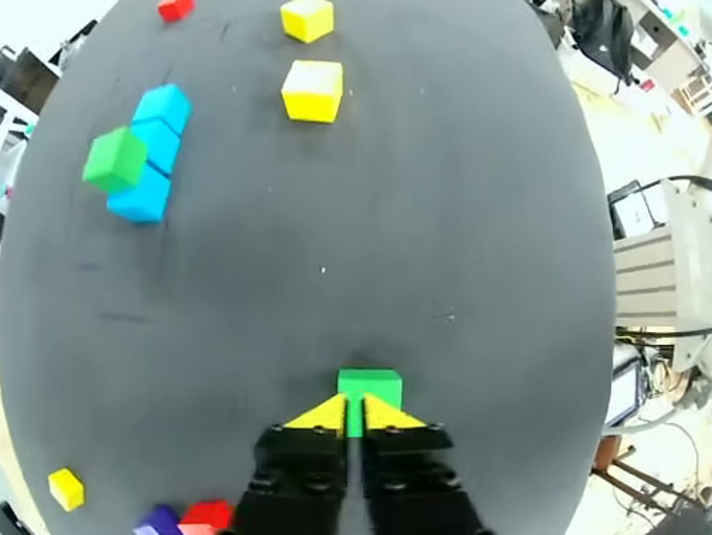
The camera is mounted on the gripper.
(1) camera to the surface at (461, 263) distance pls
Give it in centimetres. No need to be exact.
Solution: 17 cm or so.
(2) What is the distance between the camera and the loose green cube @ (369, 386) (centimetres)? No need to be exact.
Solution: Depth: 12 cm.
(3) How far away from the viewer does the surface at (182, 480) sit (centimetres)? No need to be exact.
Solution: The depth is 14 cm.
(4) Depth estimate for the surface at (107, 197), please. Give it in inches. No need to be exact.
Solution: It's about 7 in away.
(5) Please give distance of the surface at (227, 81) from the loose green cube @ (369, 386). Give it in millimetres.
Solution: It comes to 238 mm.
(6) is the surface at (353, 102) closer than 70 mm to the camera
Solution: Nope.
